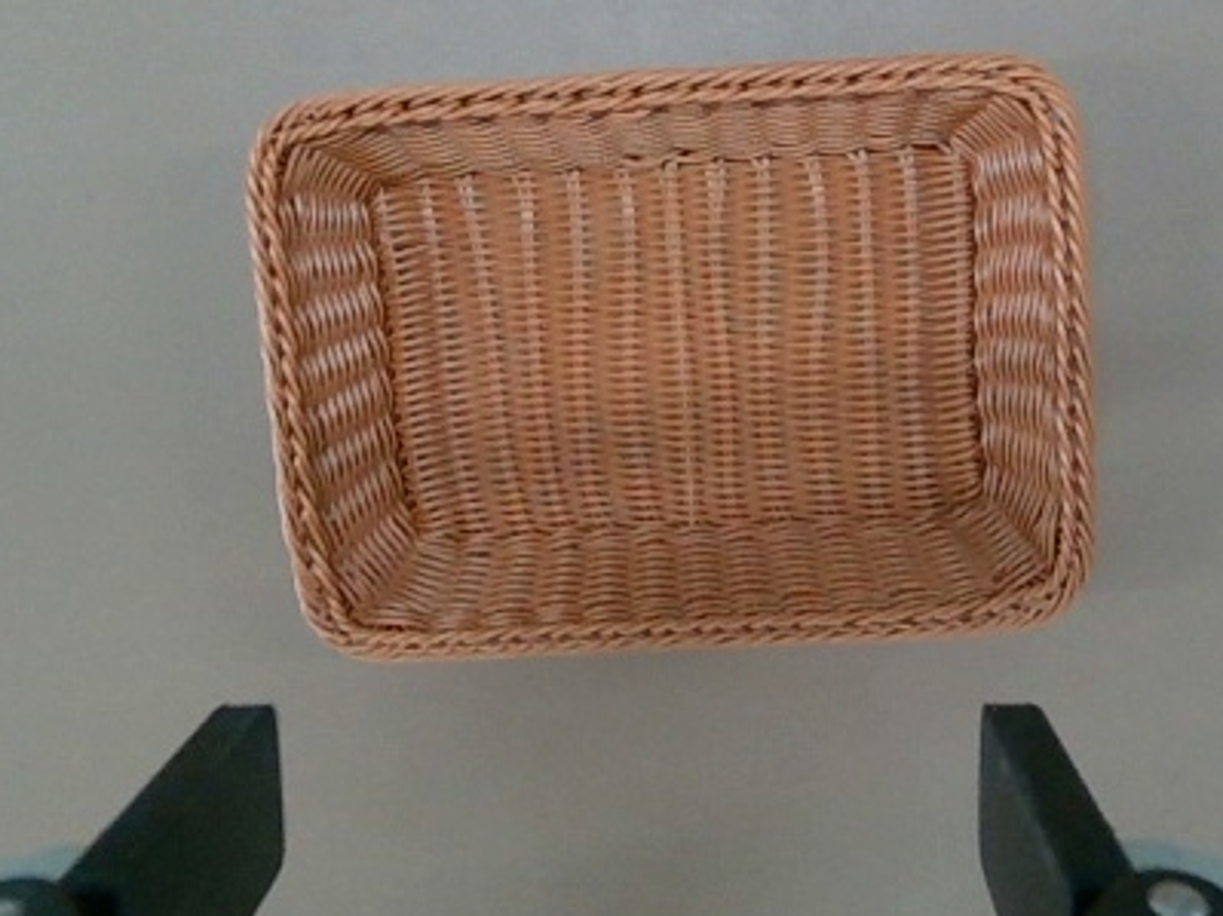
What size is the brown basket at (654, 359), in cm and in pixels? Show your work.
Actual span ~ 34.0 cm
Opposite edges: (270, 380), (1087, 337)
Span in pixels = sqrt((1087 - 270)**2 + (380 - 337)**2) = 818 px
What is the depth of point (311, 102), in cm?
48.2
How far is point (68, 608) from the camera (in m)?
0.576
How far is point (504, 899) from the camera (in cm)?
58.9
